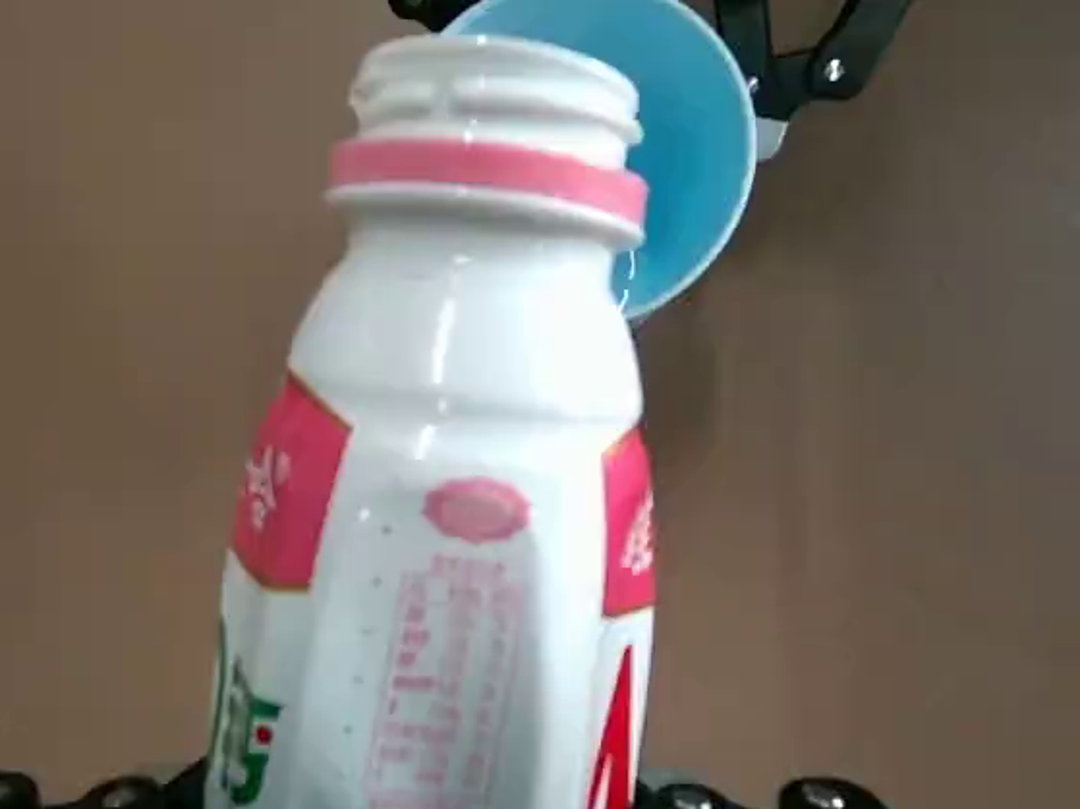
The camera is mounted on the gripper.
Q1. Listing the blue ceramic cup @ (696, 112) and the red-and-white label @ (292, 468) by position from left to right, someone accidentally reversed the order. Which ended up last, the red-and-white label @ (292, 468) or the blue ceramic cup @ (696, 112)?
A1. The red-and-white label.

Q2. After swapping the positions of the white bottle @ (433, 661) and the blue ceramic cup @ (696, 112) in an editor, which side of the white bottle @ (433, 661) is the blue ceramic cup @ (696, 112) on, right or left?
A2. Left.

